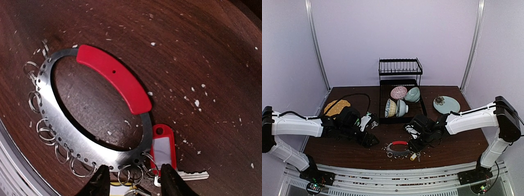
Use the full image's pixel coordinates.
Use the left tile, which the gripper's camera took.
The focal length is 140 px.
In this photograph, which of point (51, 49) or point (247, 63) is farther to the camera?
point (51, 49)

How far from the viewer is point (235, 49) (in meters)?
0.100

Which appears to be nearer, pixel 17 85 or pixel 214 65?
pixel 214 65

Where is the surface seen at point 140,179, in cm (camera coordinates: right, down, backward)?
(0.7, 7.7, -11.3)

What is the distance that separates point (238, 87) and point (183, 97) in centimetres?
5.5

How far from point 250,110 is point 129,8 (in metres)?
0.150

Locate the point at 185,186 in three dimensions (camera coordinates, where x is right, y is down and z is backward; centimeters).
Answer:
(2.8, 4.8, -6.1)

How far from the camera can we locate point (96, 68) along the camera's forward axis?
11.1cm

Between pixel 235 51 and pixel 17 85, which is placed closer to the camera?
pixel 235 51

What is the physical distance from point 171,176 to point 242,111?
90mm

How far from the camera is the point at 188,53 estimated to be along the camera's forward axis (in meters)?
0.106

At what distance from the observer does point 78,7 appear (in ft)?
0.384

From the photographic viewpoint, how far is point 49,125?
122mm

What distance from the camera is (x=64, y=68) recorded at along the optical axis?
120 mm

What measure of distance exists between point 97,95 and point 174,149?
80 mm

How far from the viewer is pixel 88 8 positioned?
0.116 m

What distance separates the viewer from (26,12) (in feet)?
0.418
